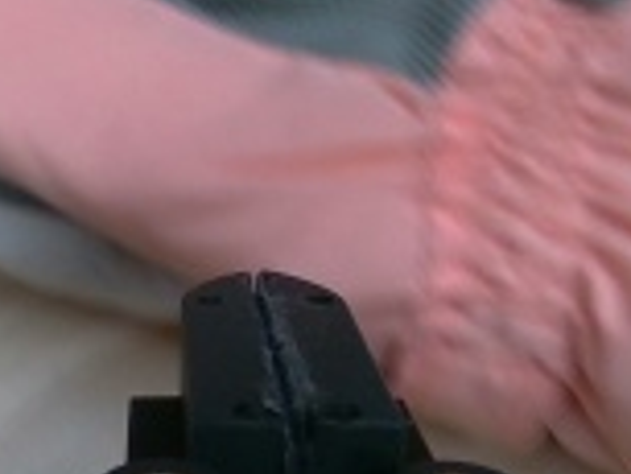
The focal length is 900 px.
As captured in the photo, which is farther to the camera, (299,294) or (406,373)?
(406,373)

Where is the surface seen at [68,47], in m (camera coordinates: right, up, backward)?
(-0.039, 0.030, -0.137)

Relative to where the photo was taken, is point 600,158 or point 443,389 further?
point 600,158

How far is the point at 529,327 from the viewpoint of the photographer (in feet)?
0.43

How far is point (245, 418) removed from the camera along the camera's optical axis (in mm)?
78

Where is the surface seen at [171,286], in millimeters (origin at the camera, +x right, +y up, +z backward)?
(-24, -8, -144)

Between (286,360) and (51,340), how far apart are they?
2.97 inches

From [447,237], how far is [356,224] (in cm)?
1.4

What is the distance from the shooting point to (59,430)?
0.461 ft

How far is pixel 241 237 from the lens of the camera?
124 mm

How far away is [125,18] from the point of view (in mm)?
141

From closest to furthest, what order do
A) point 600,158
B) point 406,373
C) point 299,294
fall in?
point 299,294, point 406,373, point 600,158

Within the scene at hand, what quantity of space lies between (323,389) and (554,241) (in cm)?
6.8

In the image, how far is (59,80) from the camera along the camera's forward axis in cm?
13.3

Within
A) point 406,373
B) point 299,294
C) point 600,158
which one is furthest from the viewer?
point 600,158

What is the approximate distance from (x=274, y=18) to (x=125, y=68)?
4.5 centimetres

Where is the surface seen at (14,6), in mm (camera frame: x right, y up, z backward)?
(-46, 36, -135)

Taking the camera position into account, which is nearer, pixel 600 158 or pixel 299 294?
pixel 299 294

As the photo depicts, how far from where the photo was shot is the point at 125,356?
14.9cm

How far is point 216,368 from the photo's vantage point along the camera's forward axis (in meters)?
0.09

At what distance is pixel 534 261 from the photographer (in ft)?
0.45

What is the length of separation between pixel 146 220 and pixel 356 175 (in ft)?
0.10
